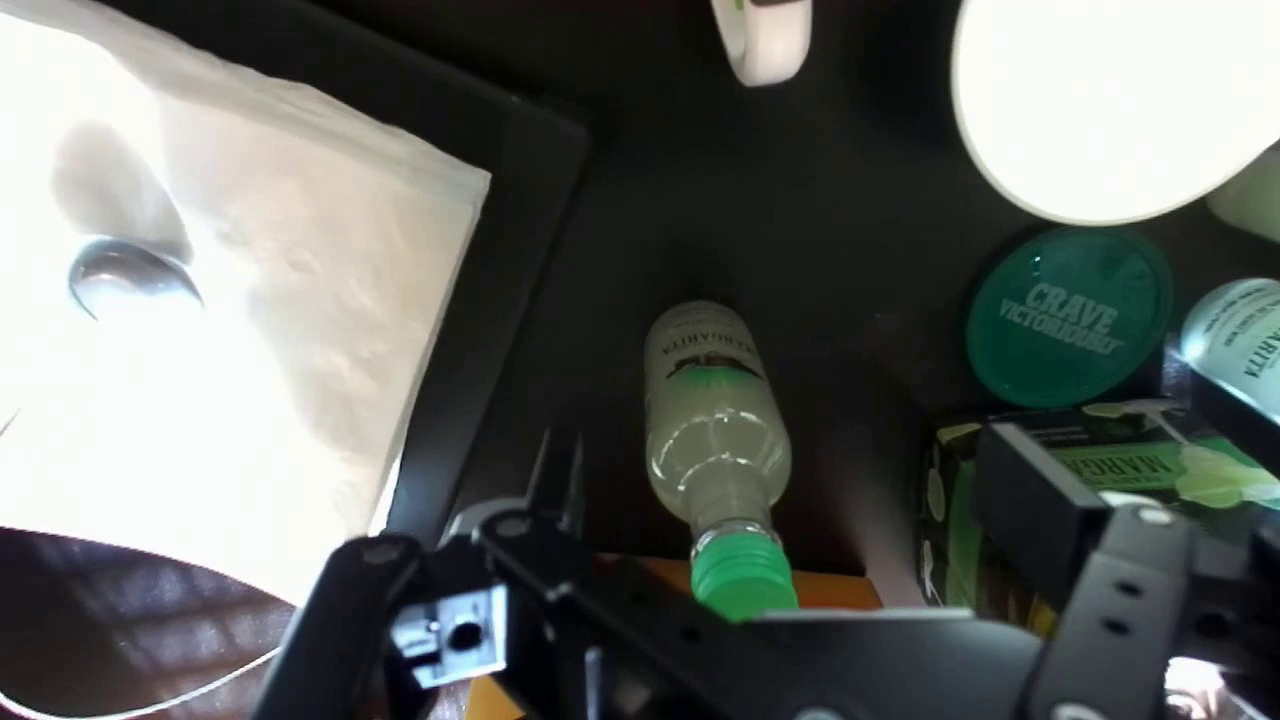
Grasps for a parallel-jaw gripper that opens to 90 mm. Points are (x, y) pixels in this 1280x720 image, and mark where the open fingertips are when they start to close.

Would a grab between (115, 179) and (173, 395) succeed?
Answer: No

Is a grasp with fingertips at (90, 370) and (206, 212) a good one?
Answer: No

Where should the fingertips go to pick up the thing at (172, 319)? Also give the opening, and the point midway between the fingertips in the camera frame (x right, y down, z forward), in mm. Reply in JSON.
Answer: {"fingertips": [[24, 289], [264, 299]], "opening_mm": 69, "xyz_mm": [-151, -21, 222]}

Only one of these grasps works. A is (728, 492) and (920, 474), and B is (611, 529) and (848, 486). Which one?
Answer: B

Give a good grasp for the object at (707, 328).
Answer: [[640, 537], [824, 508]]

